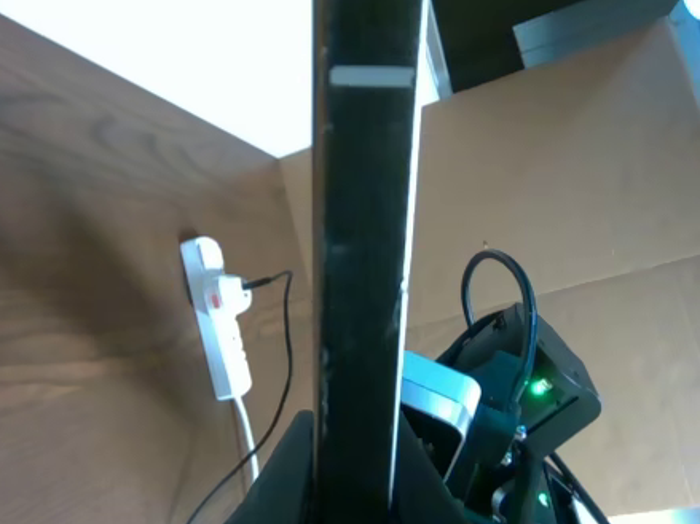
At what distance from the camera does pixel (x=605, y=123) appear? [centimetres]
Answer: 90.2
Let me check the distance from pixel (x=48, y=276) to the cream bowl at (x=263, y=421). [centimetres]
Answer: Not in view
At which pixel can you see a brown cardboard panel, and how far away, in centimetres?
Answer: (x=589, y=175), 90.7 cm
